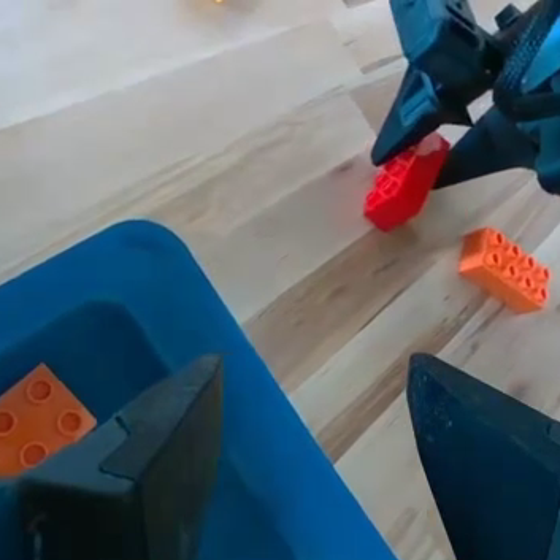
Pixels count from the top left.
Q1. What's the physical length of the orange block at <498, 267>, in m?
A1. 0.067 metres.

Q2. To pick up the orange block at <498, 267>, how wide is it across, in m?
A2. 0.035 metres.

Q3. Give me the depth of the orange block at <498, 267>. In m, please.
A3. 0.335 metres.

